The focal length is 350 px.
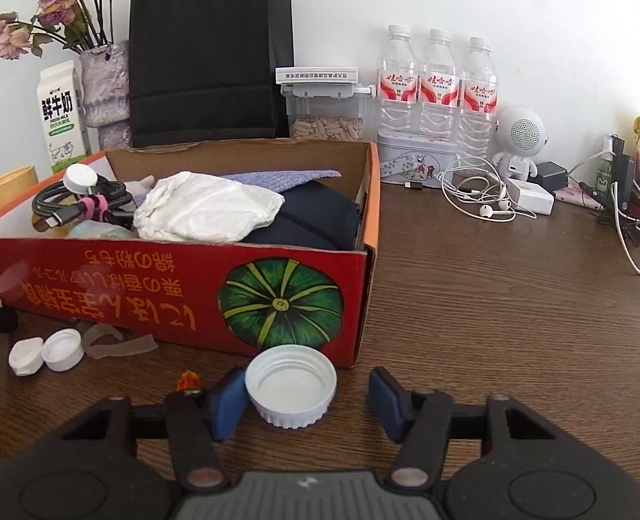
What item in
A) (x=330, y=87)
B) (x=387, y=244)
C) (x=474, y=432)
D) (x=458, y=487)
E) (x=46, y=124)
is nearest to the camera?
(x=458, y=487)

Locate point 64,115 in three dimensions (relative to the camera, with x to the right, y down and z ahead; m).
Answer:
(-0.433, -0.263, 0.444)

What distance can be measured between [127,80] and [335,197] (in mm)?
472

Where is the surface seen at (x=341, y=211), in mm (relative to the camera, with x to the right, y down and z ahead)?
(15, -35, 249)

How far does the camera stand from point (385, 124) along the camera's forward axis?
0.480 metres

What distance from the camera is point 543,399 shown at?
152mm

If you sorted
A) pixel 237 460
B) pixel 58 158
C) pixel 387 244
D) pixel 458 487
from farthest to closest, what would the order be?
1. pixel 58 158
2. pixel 387 244
3. pixel 237 460
4. pixel 458 487

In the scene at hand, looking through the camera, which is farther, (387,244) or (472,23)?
(472,23)

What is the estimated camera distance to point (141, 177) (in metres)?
0.376

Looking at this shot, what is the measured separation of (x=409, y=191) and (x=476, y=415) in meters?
0.365

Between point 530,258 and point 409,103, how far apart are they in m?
0.293

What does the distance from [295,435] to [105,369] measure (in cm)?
11.6

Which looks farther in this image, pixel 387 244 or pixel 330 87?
pixel 330 87

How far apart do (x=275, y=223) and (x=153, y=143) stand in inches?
16.37

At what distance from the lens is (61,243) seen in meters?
0.154

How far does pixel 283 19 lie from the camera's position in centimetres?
42.5

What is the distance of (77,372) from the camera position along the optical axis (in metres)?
0.161

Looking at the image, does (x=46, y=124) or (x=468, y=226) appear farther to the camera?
(x=46, y=124)

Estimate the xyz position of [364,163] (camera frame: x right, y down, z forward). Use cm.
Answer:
(4.4, -9.7, 33.7)

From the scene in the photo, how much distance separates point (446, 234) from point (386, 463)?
0.776 feet

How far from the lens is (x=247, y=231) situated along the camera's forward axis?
186 mm

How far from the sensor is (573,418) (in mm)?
139

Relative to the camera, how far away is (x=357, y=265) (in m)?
0.140
